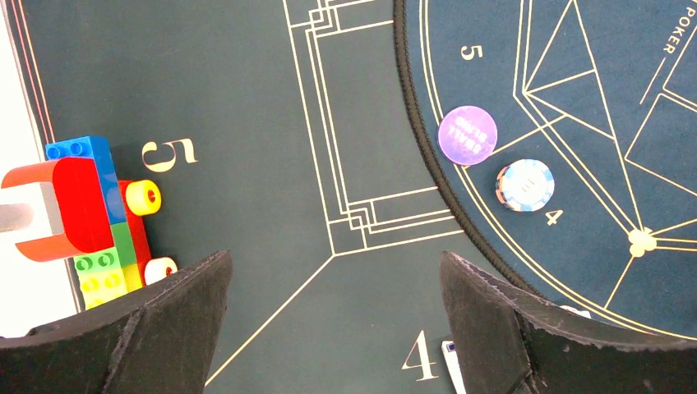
Input: Please work out how wide the token at (468, 133) is.
1: 5 centimetres
2: 8 centimetres
Output: 1: 5 centimetres
